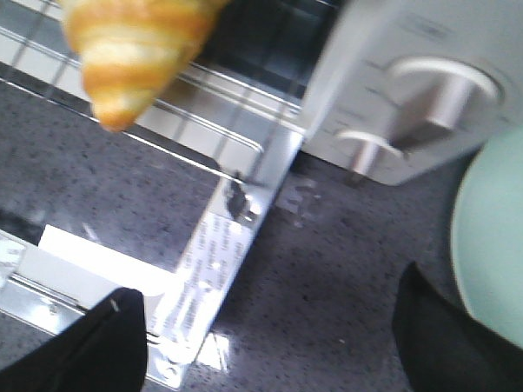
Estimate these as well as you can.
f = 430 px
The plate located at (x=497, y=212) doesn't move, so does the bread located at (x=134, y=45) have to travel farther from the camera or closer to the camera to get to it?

farther

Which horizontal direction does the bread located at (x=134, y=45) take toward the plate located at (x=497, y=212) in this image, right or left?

right

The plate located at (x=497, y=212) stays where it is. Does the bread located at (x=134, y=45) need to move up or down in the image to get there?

down

